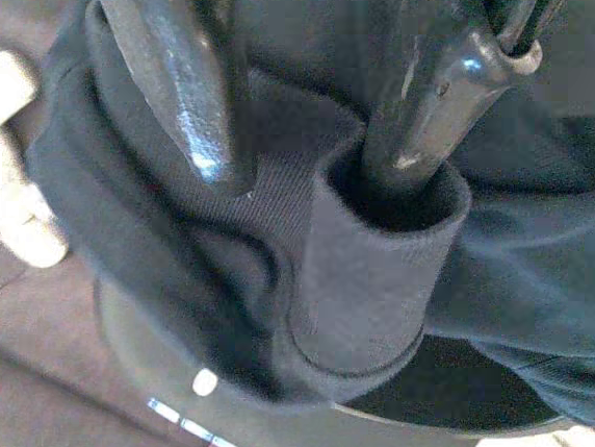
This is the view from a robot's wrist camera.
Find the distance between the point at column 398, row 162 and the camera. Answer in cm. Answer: Approximately 6.5 cm
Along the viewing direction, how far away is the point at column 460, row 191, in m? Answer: Approximately 0.067 m
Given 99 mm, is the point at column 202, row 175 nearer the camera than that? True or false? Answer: True
